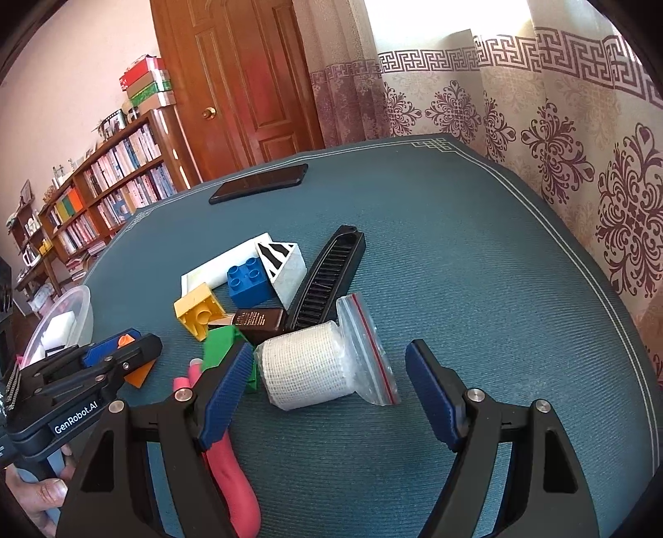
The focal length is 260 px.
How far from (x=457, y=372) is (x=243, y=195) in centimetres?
36.9

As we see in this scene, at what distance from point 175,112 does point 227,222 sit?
1.280 metres

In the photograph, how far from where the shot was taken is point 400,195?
0.268 metres

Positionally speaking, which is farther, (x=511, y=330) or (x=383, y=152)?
(x=383, y=152)

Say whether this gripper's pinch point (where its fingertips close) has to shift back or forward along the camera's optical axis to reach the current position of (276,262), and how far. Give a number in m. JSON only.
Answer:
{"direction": "forward", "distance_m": 0.046}

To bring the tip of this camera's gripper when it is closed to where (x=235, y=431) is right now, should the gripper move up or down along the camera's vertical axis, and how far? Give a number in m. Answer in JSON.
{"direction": "down", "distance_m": 0.053}

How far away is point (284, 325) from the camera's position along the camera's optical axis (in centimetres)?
15.4

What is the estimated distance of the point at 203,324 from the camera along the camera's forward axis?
0.562 feet

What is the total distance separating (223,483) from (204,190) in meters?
0.514

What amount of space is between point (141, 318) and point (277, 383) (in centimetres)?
19.8

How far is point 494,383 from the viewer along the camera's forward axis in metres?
0.108

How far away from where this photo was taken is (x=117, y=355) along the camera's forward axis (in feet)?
0.385

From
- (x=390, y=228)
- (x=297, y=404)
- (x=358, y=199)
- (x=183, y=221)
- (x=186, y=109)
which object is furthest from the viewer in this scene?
(x=186, y=109)

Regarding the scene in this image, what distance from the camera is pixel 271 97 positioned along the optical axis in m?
1.020

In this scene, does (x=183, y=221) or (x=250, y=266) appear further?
(x=183, y=221)

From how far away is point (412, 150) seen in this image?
15.05 inches

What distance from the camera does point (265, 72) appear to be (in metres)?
0.927

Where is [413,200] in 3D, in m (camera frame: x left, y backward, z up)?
(-0.093, -0.255, 0.082)

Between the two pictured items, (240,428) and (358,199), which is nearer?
(240,428)

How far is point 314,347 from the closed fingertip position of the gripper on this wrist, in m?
0.018

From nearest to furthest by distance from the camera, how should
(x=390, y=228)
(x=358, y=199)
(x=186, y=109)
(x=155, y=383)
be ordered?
(x=155, y=383) < (x=390, y=228) < (x=358, y=199) < (x=186, y=109)

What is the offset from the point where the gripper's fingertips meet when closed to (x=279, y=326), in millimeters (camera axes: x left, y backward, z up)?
(30, -21, 6)

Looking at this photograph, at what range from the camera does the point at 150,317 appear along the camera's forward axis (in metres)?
0.209

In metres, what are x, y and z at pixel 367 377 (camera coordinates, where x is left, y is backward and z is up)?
(-0.019, -0.113, -0.048)

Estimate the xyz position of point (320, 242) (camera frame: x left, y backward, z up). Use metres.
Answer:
(0.006, -0.232, 0.031)

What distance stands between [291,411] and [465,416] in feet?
0.308

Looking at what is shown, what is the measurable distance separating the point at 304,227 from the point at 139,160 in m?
1.408
